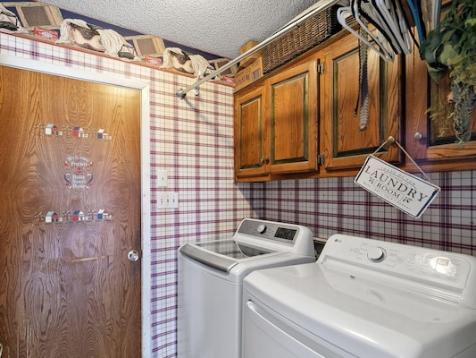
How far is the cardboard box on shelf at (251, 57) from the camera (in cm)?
182.0
